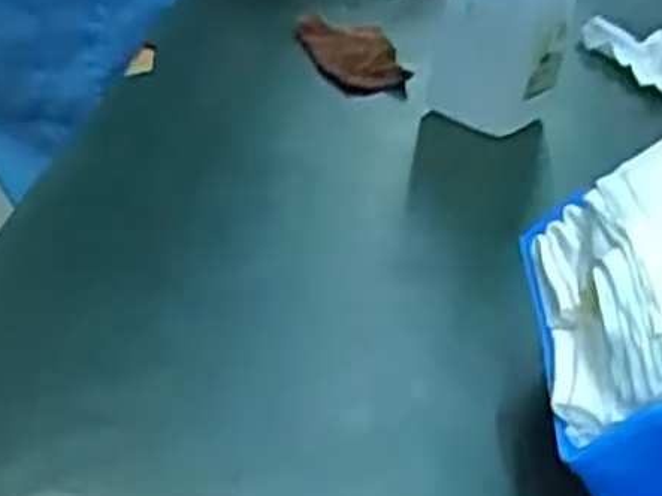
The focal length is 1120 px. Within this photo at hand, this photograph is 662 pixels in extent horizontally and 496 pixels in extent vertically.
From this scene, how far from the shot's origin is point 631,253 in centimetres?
33.6

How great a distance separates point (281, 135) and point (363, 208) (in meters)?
0.069

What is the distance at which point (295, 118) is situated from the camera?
580 millimetres

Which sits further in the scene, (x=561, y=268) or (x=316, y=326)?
(x=316, y=326)

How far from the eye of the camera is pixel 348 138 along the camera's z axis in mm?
573

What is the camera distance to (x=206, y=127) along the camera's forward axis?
53.7cm

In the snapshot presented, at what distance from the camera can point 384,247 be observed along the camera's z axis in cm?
49.5

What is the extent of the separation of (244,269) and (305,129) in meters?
0.143

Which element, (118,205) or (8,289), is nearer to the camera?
(8,289)

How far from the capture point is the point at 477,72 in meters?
0.585

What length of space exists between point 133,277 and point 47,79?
0.665 meters

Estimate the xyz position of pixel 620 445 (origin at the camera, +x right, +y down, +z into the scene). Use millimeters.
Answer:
(80, 55, 316)

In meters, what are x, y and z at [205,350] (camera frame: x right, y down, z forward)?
(-0.045, 0.037, 0.403)

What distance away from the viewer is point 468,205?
53.2 centimetres

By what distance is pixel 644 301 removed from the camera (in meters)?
0.323

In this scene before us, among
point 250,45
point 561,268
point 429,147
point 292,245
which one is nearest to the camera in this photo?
point 561,268

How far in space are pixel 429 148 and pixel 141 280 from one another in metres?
0.204

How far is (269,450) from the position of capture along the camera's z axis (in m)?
0.377

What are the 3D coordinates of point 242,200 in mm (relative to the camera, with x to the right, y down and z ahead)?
(-39, -21, 499)

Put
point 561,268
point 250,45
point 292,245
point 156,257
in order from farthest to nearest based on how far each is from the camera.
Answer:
point 250,45 → point 292,245 → point 156,257 → point 561,268

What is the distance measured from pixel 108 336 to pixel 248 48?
0.292 meters

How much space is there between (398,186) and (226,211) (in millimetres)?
96
